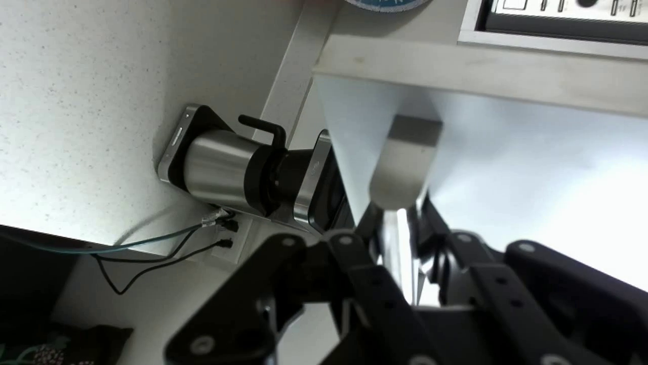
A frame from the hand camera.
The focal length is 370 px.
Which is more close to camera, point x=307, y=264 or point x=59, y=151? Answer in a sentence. Point x=307, y=264 sits closer.
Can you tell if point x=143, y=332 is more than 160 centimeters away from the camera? no
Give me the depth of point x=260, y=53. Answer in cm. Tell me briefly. Somewhere near 98.1 centimeters.
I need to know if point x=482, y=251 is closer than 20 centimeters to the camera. yes
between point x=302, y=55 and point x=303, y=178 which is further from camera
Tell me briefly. Point x=302, y=55.
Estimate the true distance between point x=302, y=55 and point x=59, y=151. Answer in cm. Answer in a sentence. My estimate is 73.0 centimeters.
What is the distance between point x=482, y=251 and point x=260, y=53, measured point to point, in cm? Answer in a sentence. I get 96.3 centimeters.
